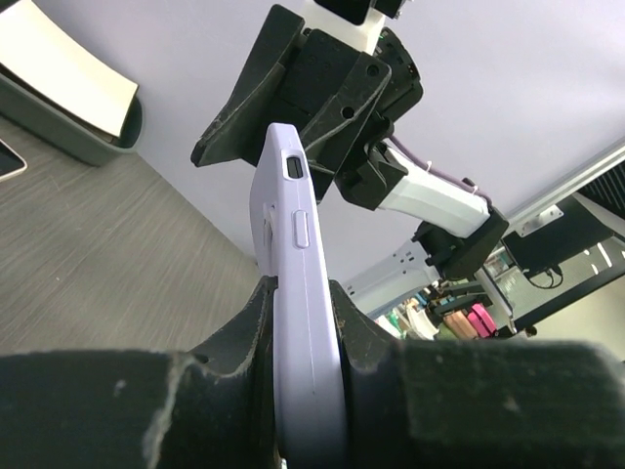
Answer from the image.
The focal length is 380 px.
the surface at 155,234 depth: 0.66 m
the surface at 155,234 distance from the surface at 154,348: 0.22 m
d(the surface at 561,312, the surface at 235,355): 5.24 m
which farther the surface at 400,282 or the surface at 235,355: the surface at 400,282
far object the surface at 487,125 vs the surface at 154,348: the surface at 487,125
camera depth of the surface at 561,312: 4.38 m
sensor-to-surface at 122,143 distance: 0.66 m
